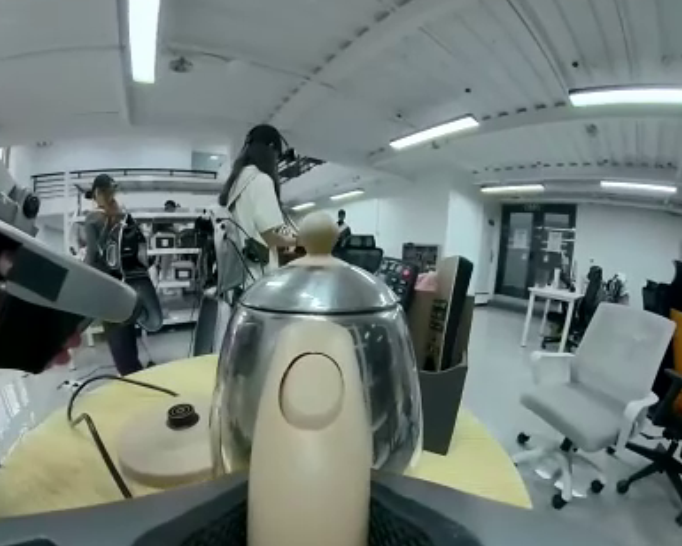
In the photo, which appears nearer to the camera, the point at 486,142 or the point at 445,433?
the point at 445,433

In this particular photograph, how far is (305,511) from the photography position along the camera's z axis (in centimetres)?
5.5

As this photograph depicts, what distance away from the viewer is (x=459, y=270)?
26.1 cm

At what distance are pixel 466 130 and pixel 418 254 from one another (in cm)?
229.8

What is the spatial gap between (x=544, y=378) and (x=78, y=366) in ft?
11.31

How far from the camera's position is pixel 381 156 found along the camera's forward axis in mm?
4824

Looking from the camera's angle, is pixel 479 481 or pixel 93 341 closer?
pixel 479 481

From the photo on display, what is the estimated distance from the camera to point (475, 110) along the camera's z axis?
10.106 feet

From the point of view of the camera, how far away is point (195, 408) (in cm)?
26.2

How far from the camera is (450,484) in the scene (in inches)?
7.64

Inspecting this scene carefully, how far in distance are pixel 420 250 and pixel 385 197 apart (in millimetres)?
1315

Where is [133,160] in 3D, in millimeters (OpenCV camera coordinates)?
(-4574, -2811, 5074)

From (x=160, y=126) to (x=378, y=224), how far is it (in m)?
4.15

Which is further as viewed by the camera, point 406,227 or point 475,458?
point 406,227

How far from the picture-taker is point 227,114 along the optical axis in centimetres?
335.5

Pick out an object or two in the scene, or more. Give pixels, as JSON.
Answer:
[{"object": "handle", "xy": [309, 488]}]

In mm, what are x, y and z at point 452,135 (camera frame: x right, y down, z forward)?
(1580, -1988, 3662)

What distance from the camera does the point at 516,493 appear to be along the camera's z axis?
0.18 metres
